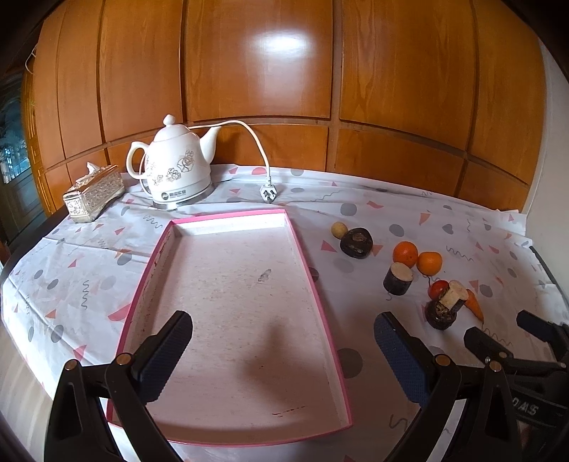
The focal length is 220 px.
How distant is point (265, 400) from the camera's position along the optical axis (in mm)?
146

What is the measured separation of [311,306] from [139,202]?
19.11 inches

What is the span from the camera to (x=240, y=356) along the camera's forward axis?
17.7 centimetres

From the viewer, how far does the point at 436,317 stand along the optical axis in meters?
0.193

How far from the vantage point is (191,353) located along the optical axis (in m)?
0.176

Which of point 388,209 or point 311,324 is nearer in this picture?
point 311,324

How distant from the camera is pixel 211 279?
0.255 m

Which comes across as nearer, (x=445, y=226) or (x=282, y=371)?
(x=282, y=371)

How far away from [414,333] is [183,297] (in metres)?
0.265

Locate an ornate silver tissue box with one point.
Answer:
(94, 193)

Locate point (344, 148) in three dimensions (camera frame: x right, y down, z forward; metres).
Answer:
(0.151, -0.238, 0.475)

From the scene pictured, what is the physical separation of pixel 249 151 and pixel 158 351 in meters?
0.528

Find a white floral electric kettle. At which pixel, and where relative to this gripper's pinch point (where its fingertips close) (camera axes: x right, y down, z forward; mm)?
(177, 166), offset (-206, -194, 245)

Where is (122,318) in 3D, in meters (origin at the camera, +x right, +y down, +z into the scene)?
(-0.190, 0.085, 0.199)

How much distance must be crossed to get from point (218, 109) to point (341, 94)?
0.300 m

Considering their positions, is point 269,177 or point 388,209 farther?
point 269,177

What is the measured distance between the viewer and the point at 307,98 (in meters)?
0.413

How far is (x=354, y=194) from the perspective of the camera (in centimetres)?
45.5

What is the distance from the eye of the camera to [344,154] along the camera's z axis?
48.4cm
